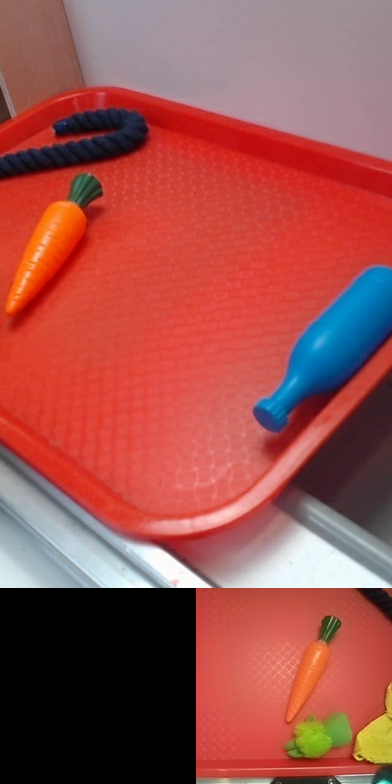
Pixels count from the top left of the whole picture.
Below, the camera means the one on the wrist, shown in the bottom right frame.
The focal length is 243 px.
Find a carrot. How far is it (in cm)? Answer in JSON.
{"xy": [310, 672], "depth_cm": 27.0}
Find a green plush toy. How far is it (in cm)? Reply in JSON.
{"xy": [317, 738], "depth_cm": 25.7}
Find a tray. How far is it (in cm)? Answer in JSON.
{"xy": [208, 763], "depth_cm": 27.7}
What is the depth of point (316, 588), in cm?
29.8
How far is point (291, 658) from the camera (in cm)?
29.2
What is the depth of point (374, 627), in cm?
29.6
